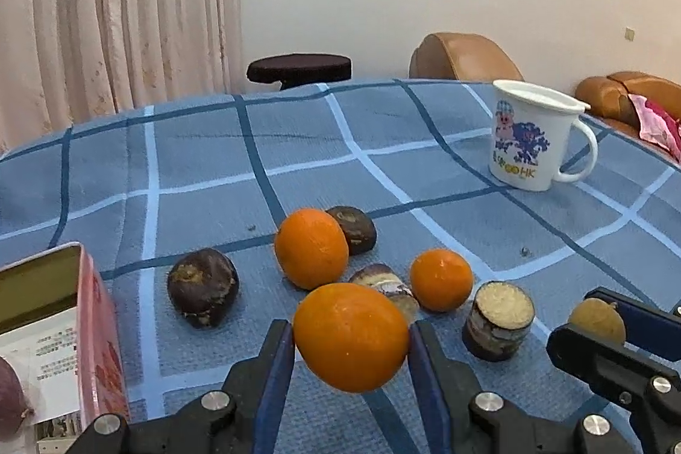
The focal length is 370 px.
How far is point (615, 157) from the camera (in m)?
0.34
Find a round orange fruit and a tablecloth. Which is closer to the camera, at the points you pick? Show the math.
Round orange fruit: pixel (350, 336), depth ≈ 10.8 cm
Tablecloth: pixel (199, 157), depth ≈ 34.8 cm
Compare the depths: 10.8 < 34.8
Answer: round orange fruit
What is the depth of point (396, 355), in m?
0.11
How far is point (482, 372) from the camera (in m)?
0.17
